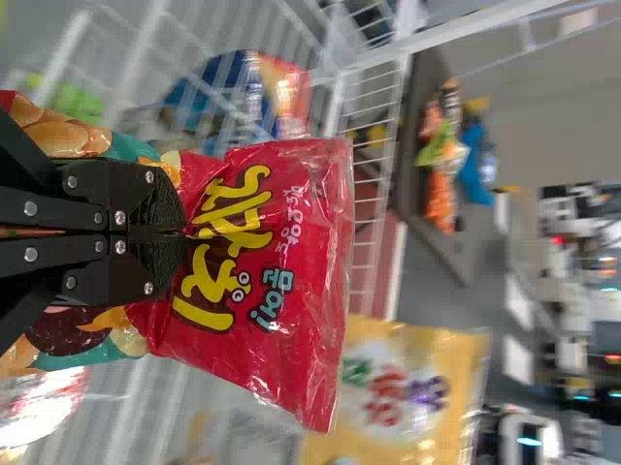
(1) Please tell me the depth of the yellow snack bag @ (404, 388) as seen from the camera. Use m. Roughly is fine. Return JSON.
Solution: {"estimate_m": 0.28}
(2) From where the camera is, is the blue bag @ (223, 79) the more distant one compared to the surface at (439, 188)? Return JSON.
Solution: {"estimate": false}
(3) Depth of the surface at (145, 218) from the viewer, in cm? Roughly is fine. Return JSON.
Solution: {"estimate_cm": 14}
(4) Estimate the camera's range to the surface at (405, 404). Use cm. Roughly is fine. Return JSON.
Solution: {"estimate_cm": 28}
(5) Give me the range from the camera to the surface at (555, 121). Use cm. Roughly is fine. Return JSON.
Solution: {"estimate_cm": 178}
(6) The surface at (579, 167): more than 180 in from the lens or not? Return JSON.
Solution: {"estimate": false}
